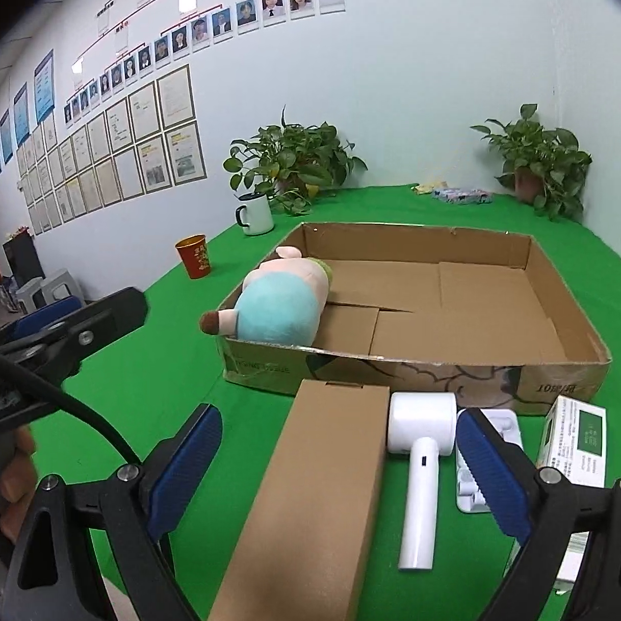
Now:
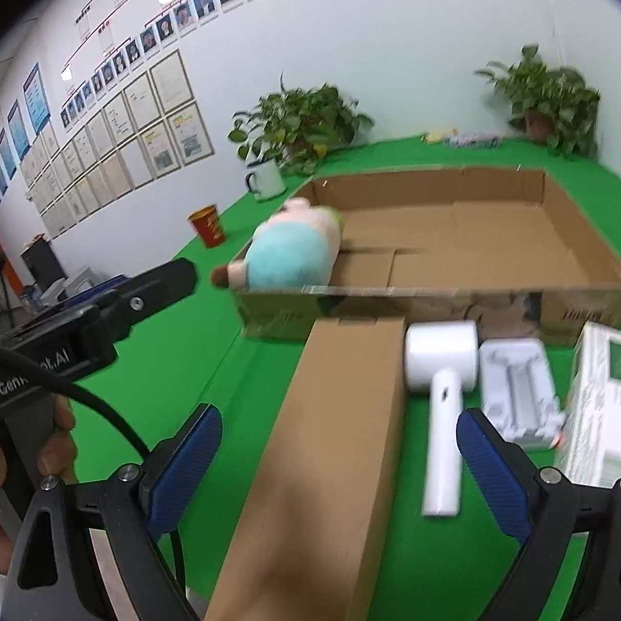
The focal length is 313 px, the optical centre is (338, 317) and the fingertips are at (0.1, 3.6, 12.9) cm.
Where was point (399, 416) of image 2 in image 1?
[380, 478]
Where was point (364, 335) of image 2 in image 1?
[350, 399]
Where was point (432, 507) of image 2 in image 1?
[408, 563]
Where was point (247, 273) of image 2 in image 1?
[237, 323]
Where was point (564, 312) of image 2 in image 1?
[540, 385]
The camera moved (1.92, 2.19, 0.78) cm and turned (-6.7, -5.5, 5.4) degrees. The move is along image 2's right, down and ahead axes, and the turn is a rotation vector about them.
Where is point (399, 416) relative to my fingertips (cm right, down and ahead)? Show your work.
Match in image 1: (380, 478)
Lens distortion: too large to triangulate
Estimated depth ≈ 21.6 cm
Right of the camera ≈ 4.5 cm
Down from the camera ≈ 7.2 cm
Offset = (right, down, depth) - fingertips = (4.5, 7.2, 21.6) - (0.1, 3.6, 12.9) = (4.4, 3.6, 8.7) cm
Between the fingers? no
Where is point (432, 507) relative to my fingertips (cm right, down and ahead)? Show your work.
Match in image 1: (408, 563)
Lens distortion: too large to triangulate
Estimated depth ≈ 16.2 cm
Right of the camera ≈ 5.9 cm
Down from the camera ≈ 11.8 cm
Offset = (right, down, depth) - fingertips = (5.9, 11.8, 16.2) - (0.1, 3.6, 12.9) = (5.8, 8.2, 3.3) cm
Between the fingers? no
